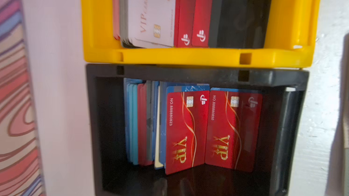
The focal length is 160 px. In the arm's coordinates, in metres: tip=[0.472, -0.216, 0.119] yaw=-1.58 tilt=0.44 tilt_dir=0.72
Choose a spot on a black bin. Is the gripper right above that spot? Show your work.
Black bin: pixel (189, 74)
Going straight down, the gripper lands at: (196, 136)
Error right in the image ≈ 0.004 m
Error up in the image ≈ 0.065 m
Image right, in the arm's axes = (cos(yaw), sin(yaw)) = (cos(-1.58), sin(-1.58)) = (-0.009, -1.000)
Image up, in the arm's axes = (-sin(yaw), cos(yaw)) = (1.000, -0.009)
Move = error right × image right + error up × image up = 0.004 × (-0.009, -1.000) + 0.065 × (1.000, -0.009) = (0.065, -0.005) m
New position = tip + move = (0.472, -0.216) + (0.065, -0.005) = (0.537, -0.221) m
Length of the move = √(0.065² + (-0.005)²) = 0.065 m
Lined up (within 0.02 m)? 0.065 ≥ 0.02, so no
